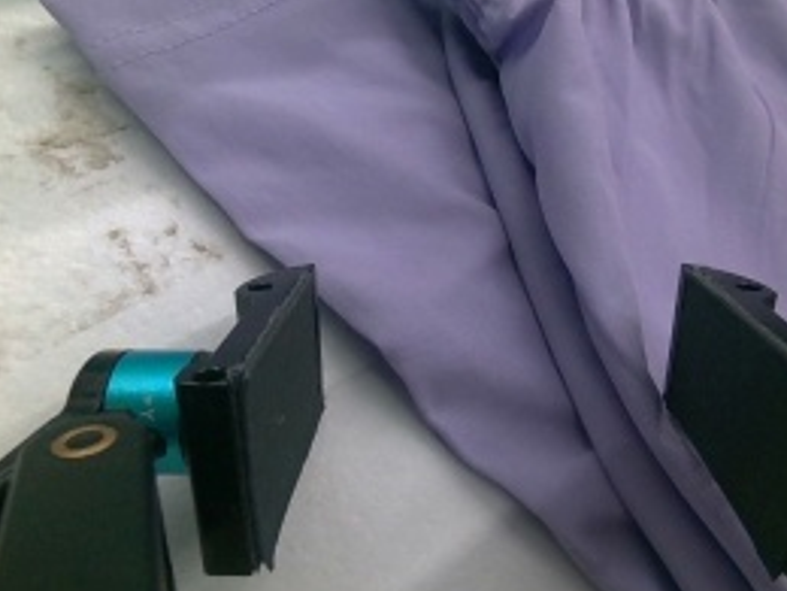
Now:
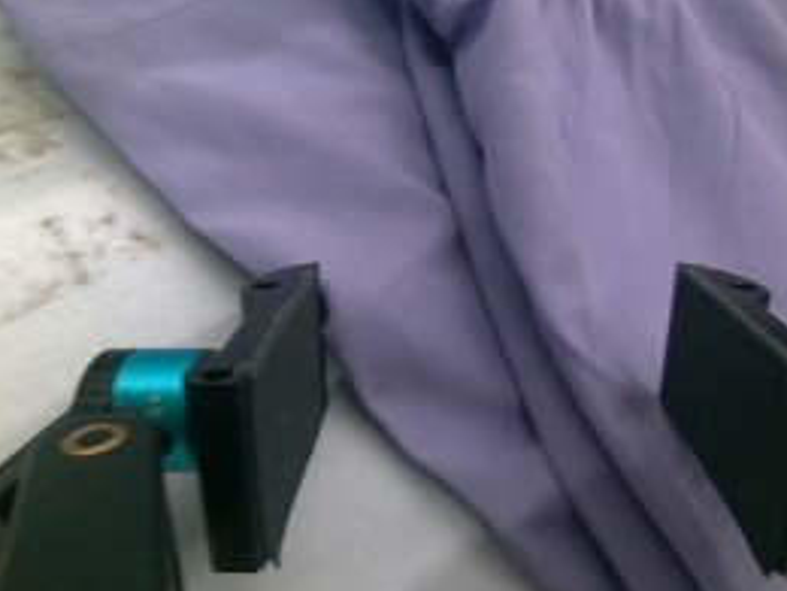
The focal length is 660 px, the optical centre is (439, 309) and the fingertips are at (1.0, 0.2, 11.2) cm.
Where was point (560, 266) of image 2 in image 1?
[614, 280]
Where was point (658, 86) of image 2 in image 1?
[694, 99]
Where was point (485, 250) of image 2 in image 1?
[536, 263]
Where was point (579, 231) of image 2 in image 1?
[626, 244]
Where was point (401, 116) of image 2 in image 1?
[449, 131]
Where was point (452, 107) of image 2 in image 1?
[499, 121]
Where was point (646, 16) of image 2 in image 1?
[681, 30]
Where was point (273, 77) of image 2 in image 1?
[324, 91]
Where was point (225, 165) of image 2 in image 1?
[280, 178]
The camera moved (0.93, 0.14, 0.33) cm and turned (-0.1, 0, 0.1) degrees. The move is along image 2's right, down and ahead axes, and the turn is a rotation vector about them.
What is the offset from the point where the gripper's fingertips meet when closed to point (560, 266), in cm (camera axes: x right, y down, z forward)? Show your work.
In image 1: (614, 280)
Lens distortion: small
Without the rotation = (614, 280) rotated by (0.1, 0, -0.1) degrees = (614, 279)
Disparity in x = 614 - 560 = 54 px
Pixels from centre = 614 - 439 = 175 px
Depth = (focal length * move right - pixels from centre * move ahead) / disparity = (660 * 0.93 - 175 * 0.33) / 54 = (613.8 - 57.75) / 54 = 556.05 / 54 = 10.3 cm
Right of the camera = (x - centre x) * depth / focal length = (560 - 439) * 10.3 / 660 = 1.9 cm
Down from the camera = (y - centre y) * depth / focal length = (266 - 309) * 10.3 / 660 = -0.7 cm
Offset = (right, down, depth) - fingertips = (1.9, -0.7, 10.3) - (1.0, 0.2, 11.2) = (0.9, -0.9, -0.9) cm
Between the fingers? maybe
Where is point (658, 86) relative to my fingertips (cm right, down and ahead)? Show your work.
In image 1: (694, 99)
Lens distortion: small
Without the rotation = (694, 99) rotated by (0.1, 0, -0.1) degrees = (694, 97)
Disparity in x = 694 - 658 = 36 px
Pixels from centre = 694 - 439 = 255 px
Depth = (focal length * move right - pixels from centre * move ahead) / disparity = (660 * 0.93 - 255 * 0.33) / 36 = (613.8 - 84.15) / 36 = 529.65 / 36 = 14.7 cm
Right of the camera = (x - centre x) * depth / focal length = (658 - 439) * 14.7 / 660 = 4.9 cm
Down from the camera = (y - centre y) * depth / focal length = (86 - 309) * 14.7 / 660 = -5.0 cm
Offset = (right, down, depth) - fingertips = (4.9, -5.0, 14.7) - (1.0, 0.2, 11.2) = (3.9, -5.2, 3.5) cm
Between the fingers? no
